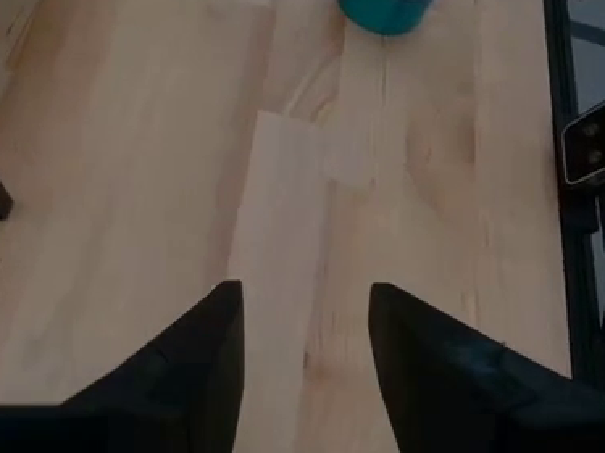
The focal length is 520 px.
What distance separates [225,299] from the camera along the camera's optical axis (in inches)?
3.71

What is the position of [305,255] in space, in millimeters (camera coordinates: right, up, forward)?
(1, -15, 281)

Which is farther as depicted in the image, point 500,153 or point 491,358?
point 500,153

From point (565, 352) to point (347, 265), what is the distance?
132 mm

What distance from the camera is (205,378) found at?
0.212 feet

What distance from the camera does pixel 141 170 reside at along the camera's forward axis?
10.80 inches

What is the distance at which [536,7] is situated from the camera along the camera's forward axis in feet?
1.31

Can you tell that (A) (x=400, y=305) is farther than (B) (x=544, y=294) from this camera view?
No

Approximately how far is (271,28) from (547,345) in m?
0.25

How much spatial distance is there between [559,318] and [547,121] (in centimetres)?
13.5

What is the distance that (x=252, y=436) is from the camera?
24.3 centimetres

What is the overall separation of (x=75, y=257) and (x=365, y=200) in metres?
0.16

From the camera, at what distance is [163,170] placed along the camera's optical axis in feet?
0.91

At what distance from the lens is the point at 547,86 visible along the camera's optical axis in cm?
37.1

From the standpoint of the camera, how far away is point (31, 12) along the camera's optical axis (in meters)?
0.29

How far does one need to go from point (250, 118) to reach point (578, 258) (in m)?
0.21

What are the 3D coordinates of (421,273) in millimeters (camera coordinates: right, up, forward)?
(66, -26, 295)

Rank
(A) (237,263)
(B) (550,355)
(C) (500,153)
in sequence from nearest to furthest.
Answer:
1. (A) (237,263)
2. (B) (550,355)
3. (C) (500,153)

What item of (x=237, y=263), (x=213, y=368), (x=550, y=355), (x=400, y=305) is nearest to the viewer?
(x=213, y=368)

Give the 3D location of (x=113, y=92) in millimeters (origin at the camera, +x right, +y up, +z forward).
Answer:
(-107, 76, 286)

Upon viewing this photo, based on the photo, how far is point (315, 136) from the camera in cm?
30.9

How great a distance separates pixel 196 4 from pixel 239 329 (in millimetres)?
288

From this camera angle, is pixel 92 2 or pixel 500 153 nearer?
pixel 92 2
